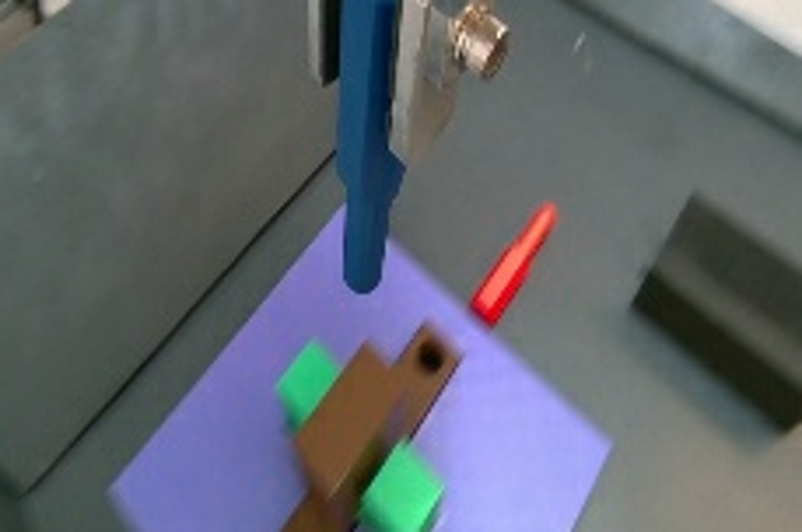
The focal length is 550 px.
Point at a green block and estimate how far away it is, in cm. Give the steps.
Pixel: (401, 502)
Opposite edges: (373, 486), (433, 522)
Size in pixels = √((433 − 373)² + (522 − 486)²) = 70 px
Real size ≈ 3.5 cm
Depth = focal length × real size ÷ size in pixels = 550 × 3.5 ÷ 70 = 27.5 cm
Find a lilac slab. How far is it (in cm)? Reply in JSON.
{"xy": [218, 481], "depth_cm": 35.3}
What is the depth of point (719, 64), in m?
0.546
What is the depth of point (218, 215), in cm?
47.8
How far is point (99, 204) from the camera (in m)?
0.429
